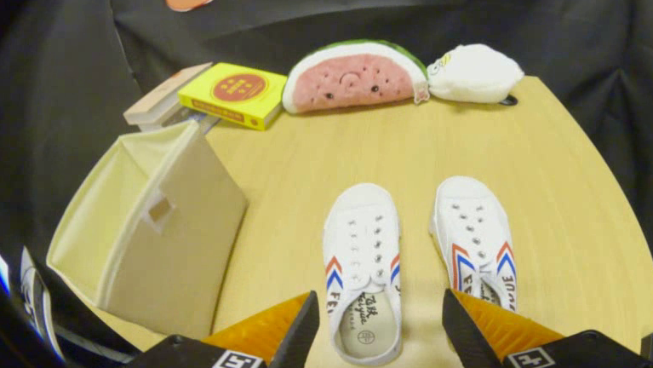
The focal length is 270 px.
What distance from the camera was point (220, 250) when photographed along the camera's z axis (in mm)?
328

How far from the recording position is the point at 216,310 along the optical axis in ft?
0.95

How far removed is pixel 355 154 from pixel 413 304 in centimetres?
28.5

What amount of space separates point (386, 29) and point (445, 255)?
70.8cm

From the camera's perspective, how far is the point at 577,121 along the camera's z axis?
0.62 m

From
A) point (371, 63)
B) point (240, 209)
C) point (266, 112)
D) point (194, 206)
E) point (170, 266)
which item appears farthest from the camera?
point (266, 112)

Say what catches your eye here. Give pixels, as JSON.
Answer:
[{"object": "cream fabric storage box", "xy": [152, 232]}]

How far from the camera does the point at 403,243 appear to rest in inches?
11.83

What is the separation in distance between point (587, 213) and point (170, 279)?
0.51 m

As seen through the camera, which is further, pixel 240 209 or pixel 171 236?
pixel 240 209

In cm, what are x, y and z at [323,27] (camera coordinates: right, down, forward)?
(-3.4, -51.7, 68.1)

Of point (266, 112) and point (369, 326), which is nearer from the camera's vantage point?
point (369, 326)

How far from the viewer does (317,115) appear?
0.56 m

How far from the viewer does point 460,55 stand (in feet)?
1.42

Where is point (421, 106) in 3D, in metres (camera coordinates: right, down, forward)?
(0.188, -0.183, 0.515)

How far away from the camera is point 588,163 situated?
0.944 feet

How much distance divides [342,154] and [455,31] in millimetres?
560

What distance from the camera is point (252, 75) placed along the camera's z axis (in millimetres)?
627
